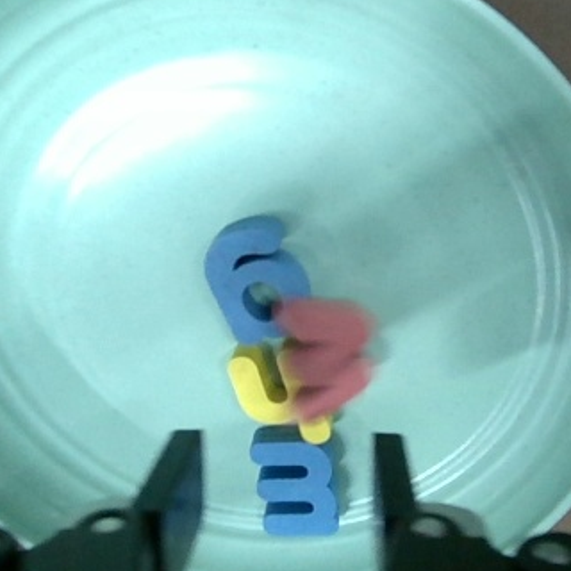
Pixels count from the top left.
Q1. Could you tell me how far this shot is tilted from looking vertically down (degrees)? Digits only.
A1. 29

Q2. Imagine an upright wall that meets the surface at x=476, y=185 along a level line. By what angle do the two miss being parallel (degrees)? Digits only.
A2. 79

